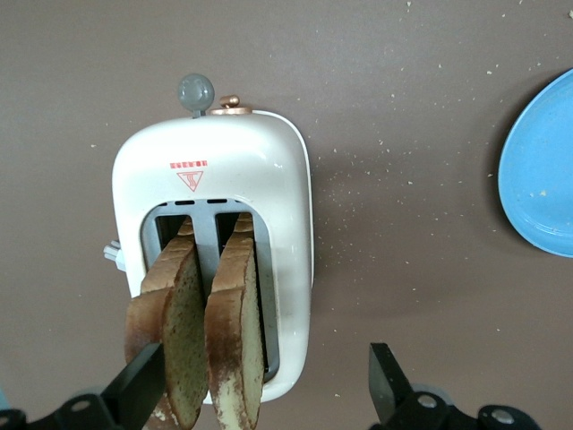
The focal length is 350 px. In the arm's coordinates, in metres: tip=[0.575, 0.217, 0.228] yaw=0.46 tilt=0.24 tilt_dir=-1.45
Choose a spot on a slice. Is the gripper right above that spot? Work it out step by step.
Slice: at (234, 344)
Going straight down, the gripper lands at: (283, 275)
Offset right in the picture ≈ -0.018 m
Offset up in the picture ≈ -0.002 m
Picture right, in the arm's axes = (cos(yaw), sin(yaw)) = (cos(0.46), sin(0.46)) = (0.896, 0.444)
Picture up, in the arm's axes = (-sin(yaw), cos(yaw)) = (-0.444, 0.896)
Move = offset right · picture right + offset up · picture up = -0.018 · (0.896, 0.444) + (-0.002) · (-0.444, 0.896) = (-0.015, -0.010) m
Goal = tip + move = (0.575, 0.217) + (-0.015, -0.010) = (0.560, 0.207) m
Length of the move = √((-0.015)² + (-0.010)²) = 0.018 m
Lined up (within 0.02 m)? 0.018 < 0.02, so yes
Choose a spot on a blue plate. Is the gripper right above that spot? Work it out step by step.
Blue plate: at (535, 163)
Going straight down, the gripper lands at: (283, 275)
Offset right in the picture ≈ 0.245 m
Offset up in the picture ≈ 0.048 m
Picture right, in the arm's axes = (cos(yaw), sin(yaw)) = (cos(0.46), sin(0.46)) = (0.896, 0.444)
Picture up, in the arm's axes = (-sin(yaw), cos(yaw)) = (-0.444, 0.896)
Move = offset right · picture right + offset up · picture up = 0.245 · (0.896, 0.444) + 0.048 · (-0.444, 0.896) = (0.198, 0.152) m
Goal = tip + move = (0.575, 0.217) + (0.198, 0.152) = (0.773, 0.369) m
Length of the move = √(0.198² + 0.152²) = 0.250 m
Lined up (within 0.02 m)? 0.250 ≥ 0.02, so no
